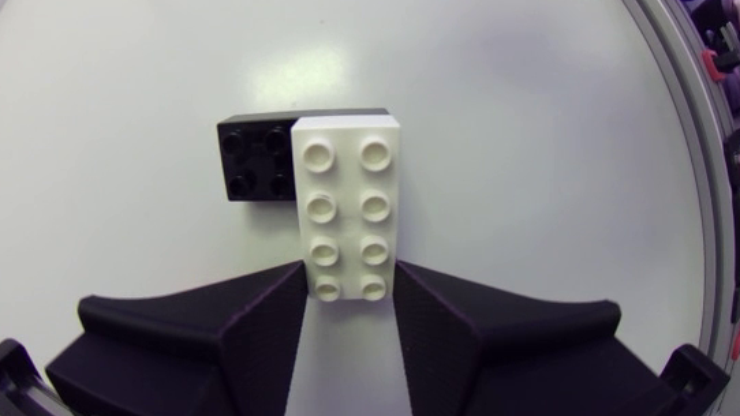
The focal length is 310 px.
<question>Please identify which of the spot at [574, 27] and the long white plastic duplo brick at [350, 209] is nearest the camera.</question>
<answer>The long white plastic duplo brick at [350, 209]</answer>
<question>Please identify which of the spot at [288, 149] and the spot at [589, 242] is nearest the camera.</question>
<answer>The spot at [288, 149]</answer>
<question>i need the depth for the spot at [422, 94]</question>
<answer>0.139 m</answer>
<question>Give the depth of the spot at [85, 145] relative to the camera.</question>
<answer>0.128 m</answer>
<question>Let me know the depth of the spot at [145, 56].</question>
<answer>0.134 m</answer>
